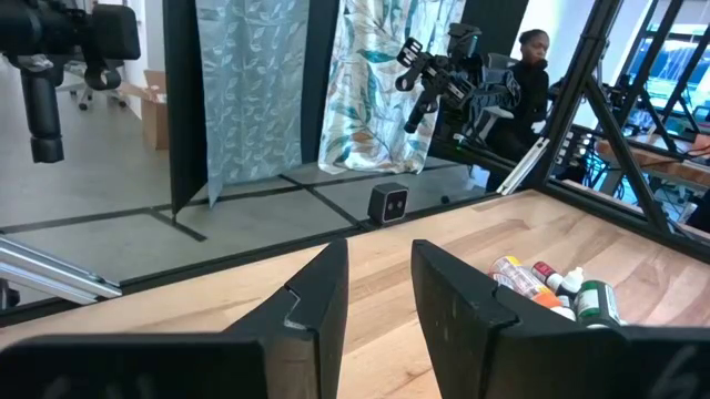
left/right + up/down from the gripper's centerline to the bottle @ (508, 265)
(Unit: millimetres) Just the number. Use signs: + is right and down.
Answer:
158, 150
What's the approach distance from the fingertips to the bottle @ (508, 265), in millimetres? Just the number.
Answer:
247
